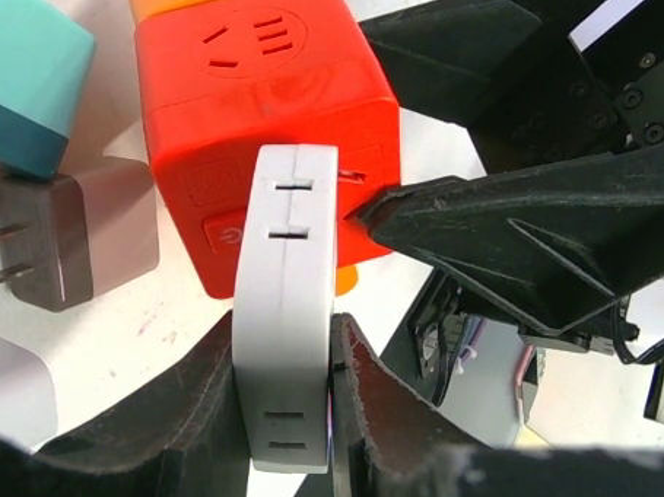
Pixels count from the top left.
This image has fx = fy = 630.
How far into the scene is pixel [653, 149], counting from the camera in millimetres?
166 mm
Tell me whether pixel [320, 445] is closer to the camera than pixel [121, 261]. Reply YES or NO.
YES
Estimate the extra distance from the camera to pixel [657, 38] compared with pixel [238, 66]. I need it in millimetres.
56 mm
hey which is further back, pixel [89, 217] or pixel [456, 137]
Pixel [456, 137]
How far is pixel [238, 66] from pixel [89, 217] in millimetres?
69 mm
